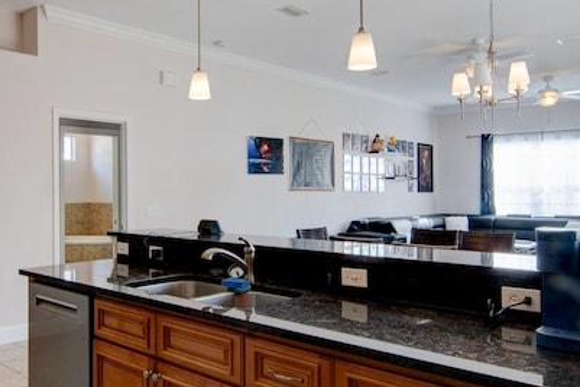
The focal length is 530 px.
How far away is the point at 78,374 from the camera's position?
230cm

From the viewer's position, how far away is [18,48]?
4.53m

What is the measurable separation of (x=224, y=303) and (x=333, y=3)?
315 centimetres

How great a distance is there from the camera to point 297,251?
2.40 m

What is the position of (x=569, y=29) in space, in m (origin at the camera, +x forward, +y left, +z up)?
(5.54, -2.72, 1.62)

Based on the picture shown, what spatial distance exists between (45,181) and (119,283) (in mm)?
2627

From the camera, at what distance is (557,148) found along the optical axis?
381 inches

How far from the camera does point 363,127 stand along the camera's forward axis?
866 centimetres

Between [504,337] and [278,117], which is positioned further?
[278,117]

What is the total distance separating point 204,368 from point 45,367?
1.14 metres

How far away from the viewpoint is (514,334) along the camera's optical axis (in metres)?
1.65

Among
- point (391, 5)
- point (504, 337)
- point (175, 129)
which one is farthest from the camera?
point (175, 129)

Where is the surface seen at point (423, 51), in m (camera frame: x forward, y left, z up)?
(6.27, -1.50, 1.63)

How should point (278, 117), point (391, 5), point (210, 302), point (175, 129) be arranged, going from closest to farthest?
point (210, 302) → point (391, 5) → point (175, 129) → point (278, 117)

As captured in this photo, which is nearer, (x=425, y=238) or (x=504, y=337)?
(x=504, y=337)

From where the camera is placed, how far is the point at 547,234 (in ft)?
5.05

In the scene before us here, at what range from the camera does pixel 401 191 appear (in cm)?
984

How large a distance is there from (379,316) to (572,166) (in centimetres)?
891

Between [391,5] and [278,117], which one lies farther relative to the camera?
[278,117]

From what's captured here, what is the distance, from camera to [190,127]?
226 inches

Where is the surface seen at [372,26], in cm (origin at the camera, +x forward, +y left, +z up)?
(528, -79, 163)

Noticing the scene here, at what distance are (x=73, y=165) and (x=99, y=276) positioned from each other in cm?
263

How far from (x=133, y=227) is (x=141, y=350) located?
322 centimetres
